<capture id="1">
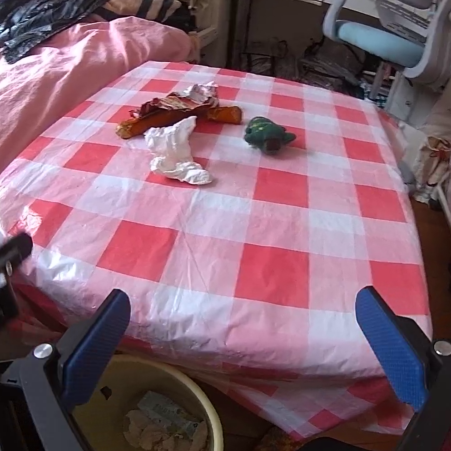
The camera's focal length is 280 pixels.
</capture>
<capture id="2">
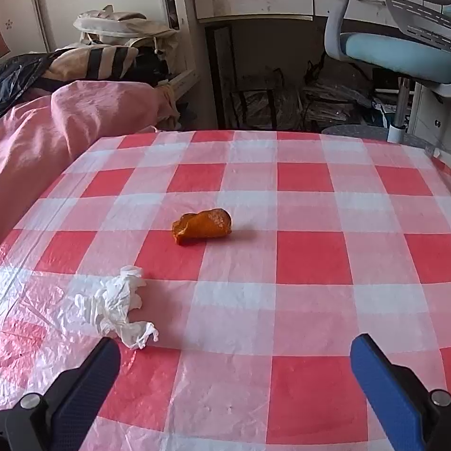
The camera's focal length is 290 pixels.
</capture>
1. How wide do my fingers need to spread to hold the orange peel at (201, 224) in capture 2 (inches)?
0.9 inches
